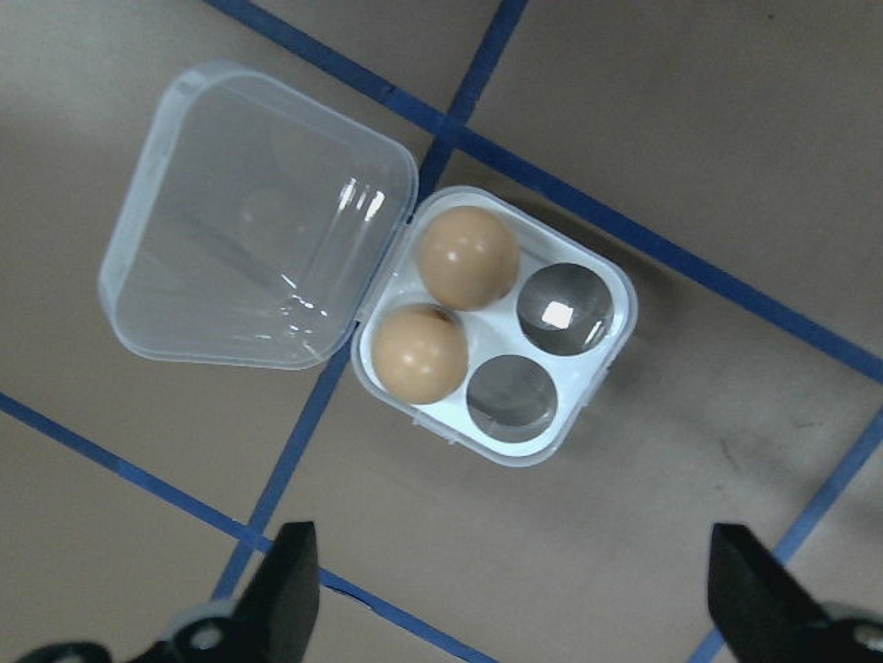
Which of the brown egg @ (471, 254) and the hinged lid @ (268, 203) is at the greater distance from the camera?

the hinged lid

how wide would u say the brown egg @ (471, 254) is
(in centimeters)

3.9 cm

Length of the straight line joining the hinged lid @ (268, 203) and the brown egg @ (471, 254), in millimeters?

118 mm

